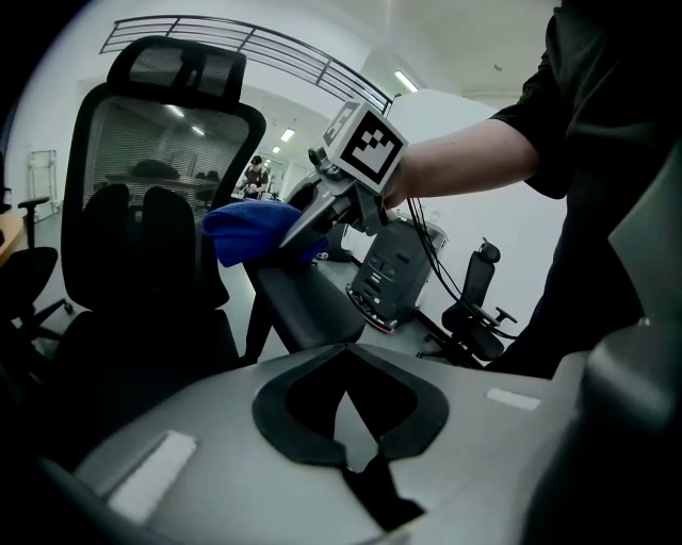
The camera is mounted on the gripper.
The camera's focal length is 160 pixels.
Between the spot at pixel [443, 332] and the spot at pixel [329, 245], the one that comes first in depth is the spot at pixel [443, 332].
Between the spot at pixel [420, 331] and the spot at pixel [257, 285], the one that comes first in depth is the spot at pixel [257, 285].
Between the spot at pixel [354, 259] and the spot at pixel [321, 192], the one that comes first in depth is the spot at pixel [321, 192].
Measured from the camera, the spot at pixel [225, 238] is 0.4 feet away.
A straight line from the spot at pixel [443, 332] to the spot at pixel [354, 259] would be 6.5 feet long.
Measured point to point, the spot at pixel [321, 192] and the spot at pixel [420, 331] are 6.1 feet apart.
